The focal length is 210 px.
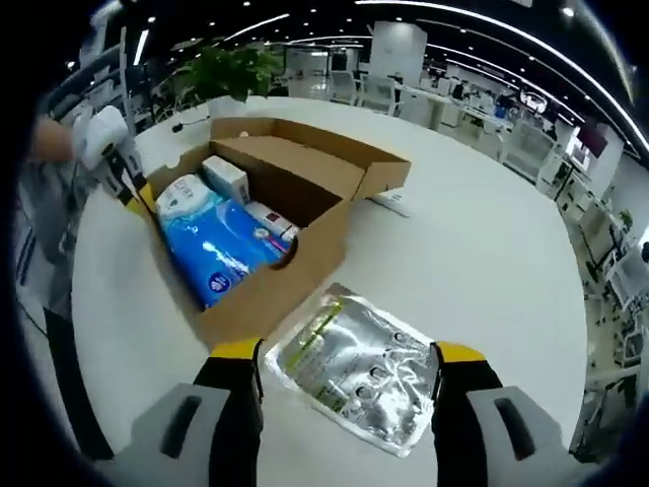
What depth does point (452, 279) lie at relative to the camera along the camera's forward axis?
24.9 cm

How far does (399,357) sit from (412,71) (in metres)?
5.792

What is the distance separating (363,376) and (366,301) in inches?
3.16

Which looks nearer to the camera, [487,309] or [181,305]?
[181,305]

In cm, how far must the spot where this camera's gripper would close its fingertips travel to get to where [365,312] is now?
8.8

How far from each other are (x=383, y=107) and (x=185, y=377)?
2.985 metres

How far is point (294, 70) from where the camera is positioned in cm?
450.2

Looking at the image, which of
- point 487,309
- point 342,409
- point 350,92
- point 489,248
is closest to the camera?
point 342,409

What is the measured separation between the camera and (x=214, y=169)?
0.262 metres

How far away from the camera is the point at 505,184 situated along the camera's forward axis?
1.603 ft

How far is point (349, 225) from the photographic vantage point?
0.973 ft

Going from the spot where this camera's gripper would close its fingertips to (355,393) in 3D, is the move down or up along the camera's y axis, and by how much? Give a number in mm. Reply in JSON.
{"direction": "down", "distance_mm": 75}

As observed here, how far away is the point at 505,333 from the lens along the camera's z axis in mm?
198

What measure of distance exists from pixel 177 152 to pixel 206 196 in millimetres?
479

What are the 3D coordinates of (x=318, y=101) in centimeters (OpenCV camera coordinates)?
(-11.3, -73.7, 89.6)

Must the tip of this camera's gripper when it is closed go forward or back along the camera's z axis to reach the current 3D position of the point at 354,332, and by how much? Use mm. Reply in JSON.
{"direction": "forward", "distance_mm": 72}

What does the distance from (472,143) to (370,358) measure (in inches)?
167.25

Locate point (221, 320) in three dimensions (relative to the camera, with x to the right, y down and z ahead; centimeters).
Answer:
(-8.0, 4.8, 12.1)

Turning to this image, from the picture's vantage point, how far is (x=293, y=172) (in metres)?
0.209

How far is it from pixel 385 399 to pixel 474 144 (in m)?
4.266

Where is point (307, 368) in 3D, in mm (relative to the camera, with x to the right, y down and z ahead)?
(-31, 110, 172)

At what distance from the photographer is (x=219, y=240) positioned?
0.598 feet

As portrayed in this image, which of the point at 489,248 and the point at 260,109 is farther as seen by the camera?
the point at 260,109

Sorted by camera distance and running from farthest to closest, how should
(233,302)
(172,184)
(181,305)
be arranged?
(172,184), (181,305), (233,302)

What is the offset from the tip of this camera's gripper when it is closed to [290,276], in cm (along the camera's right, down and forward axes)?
(-5.2, -3.2, 4.2)

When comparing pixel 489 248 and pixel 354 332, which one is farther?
pixel 489 248

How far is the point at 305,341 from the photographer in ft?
0.621
